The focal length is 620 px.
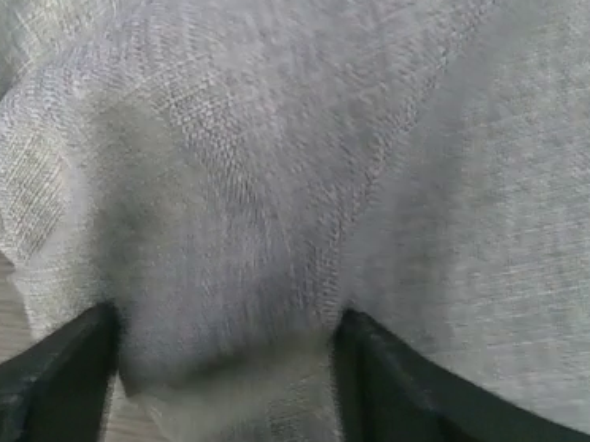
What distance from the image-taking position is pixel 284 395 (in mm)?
149

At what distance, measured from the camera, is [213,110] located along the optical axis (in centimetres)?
14.0

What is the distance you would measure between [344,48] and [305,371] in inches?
2.99

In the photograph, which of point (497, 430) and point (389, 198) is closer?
point (497, 430)

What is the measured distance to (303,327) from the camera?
144 mm

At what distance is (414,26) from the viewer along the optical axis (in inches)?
5.84

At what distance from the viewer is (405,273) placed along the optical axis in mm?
150

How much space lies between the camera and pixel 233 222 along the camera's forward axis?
142mm

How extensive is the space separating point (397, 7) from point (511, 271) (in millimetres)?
67

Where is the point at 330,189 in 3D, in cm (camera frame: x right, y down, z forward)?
(0.8, -0.7, 14.3)

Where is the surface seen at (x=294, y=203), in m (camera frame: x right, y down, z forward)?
(0.000, -0.004, 0.142)

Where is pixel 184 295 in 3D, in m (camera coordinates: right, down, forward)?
(-0.026, 0.017, 0.142)

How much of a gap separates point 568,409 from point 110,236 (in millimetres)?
115

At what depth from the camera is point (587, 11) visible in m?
0.15

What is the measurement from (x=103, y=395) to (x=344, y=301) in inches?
2.31

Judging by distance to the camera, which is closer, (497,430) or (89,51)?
(497,430)

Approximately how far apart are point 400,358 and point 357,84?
0.217ft

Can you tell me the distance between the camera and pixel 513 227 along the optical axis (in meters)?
0.15

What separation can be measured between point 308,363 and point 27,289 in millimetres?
74

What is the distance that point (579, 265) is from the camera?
14.7cm

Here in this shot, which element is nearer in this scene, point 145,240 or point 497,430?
point 497,430
